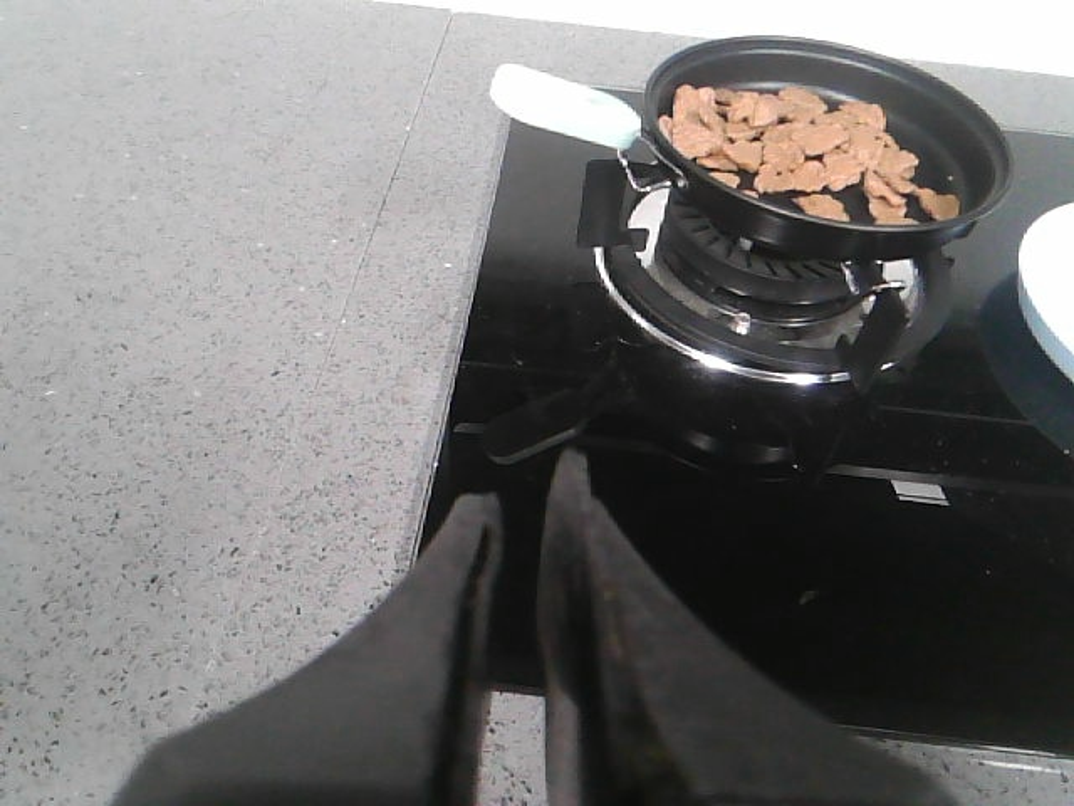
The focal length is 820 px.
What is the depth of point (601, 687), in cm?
8.3
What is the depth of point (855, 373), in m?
0.365
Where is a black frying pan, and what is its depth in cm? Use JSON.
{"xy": [960, 146], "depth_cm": 39.4}
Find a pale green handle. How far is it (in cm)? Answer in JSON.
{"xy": [539, 99], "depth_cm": 31.4}
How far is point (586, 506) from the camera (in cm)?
11.7
